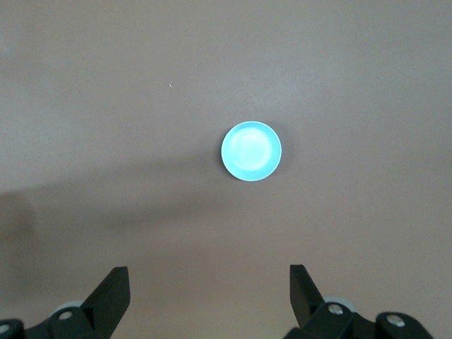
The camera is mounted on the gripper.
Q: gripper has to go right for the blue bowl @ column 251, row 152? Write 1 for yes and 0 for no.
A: 1
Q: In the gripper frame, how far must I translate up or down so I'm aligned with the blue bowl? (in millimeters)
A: 50 up
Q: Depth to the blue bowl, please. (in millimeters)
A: 574
